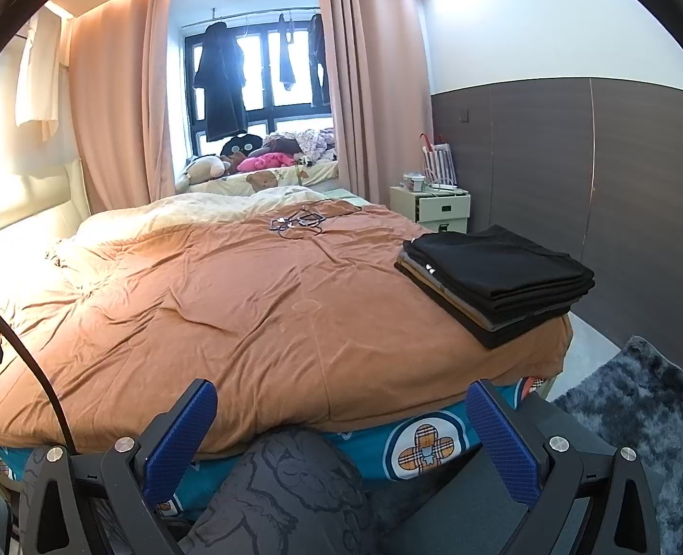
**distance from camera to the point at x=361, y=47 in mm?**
1089

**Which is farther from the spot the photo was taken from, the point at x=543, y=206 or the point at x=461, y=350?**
point at x=543, y=206

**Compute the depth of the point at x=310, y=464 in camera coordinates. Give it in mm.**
265

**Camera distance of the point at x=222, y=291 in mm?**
526

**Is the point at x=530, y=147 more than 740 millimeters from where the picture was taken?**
Yep.

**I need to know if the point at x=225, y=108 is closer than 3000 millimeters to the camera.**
Yep.

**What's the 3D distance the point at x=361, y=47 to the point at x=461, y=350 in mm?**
1341

